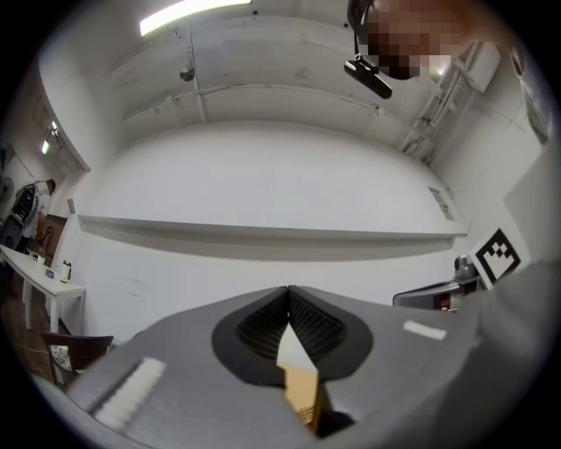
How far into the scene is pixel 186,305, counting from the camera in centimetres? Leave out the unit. 59.3
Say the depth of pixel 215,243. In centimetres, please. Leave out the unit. 80.2
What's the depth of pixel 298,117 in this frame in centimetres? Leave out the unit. 143.5
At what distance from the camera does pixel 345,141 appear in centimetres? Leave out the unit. 140.8
